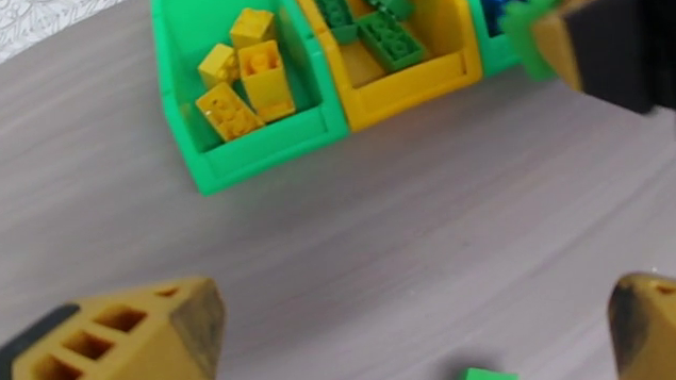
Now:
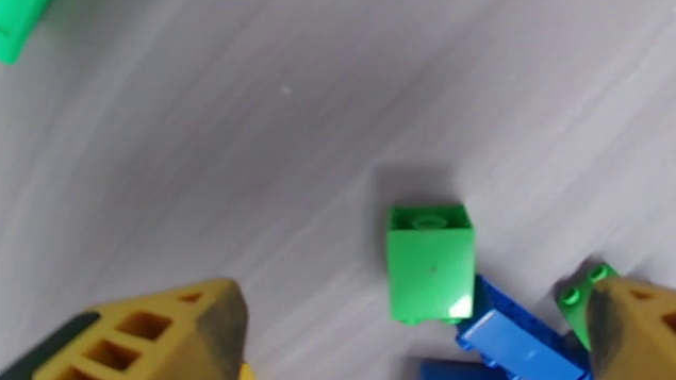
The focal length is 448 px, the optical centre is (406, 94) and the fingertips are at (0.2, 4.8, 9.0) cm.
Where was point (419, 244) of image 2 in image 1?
[486, 378]
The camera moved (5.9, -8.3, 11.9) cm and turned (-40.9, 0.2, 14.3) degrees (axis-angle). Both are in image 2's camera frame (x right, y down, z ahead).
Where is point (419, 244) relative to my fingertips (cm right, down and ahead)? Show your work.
Same point in image 1: (486, 378)
Lens distortion: too large to triangulate
Estimated depth ≈ 15.2 cm
Right of the camera ≈ 0.5 cm
Down from the camera ≈ 5.3 cm
Offset = (right, down, depth) - fingertips = (0.5, 5.3, 15.2) - (0.2, 4.8, 9.0) = (0.3, 0.5, 6.2) cm
Between the fingers? no
